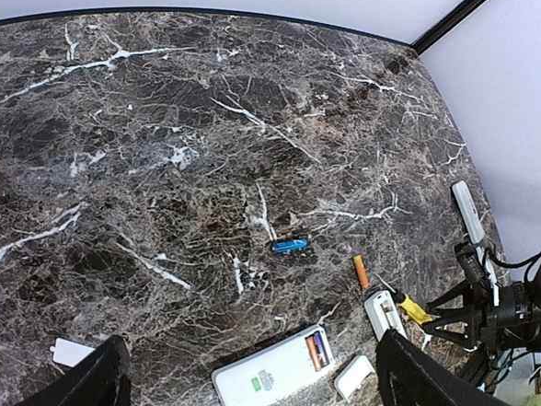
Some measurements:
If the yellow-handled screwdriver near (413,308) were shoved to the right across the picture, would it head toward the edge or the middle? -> the edge
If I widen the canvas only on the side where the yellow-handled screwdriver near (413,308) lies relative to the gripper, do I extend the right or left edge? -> right
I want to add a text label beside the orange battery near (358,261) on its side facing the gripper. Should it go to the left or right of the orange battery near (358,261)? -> left
